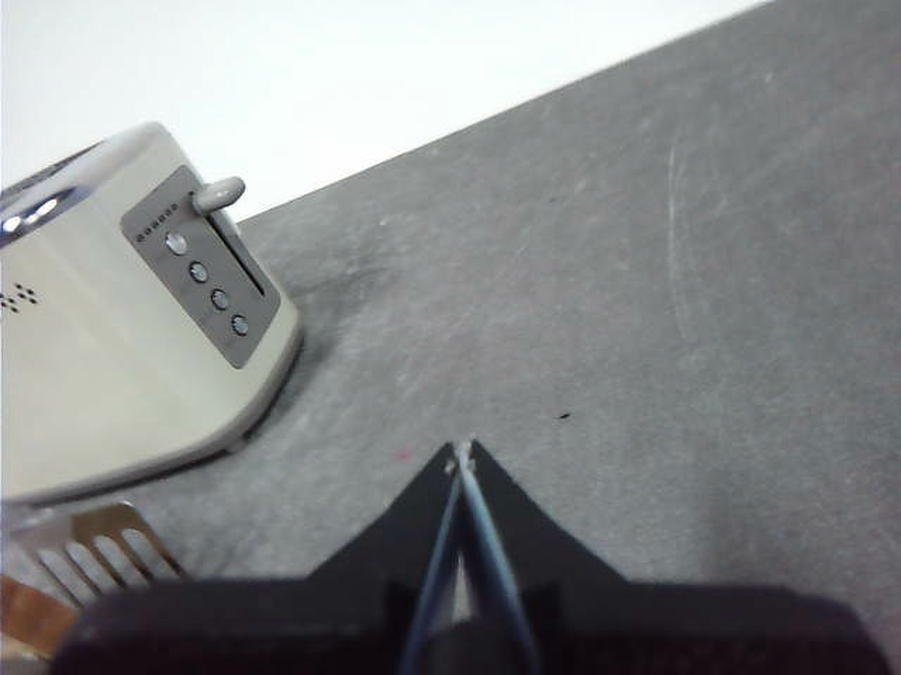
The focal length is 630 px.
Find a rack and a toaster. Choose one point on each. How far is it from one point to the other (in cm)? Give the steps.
Rack: at (106, 556), depth ≈ 34.3 cm
Toaster: at (113, 338), depth ≈ 34.4 cm
Difference across the image ≈ 11.7 cm
Depth difference = 34.4 - 34.3 = 0.1 cm
Straight-line distance = sqrt(difference across the image^2 + depth difference^2) = sqrt(11.7^2 + 0.1^2) = 11.7 cm
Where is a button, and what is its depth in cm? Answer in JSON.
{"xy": [176, 243], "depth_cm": 37.0}
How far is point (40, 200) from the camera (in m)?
0.321
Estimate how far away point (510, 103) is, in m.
0.738
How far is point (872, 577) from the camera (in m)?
0.198
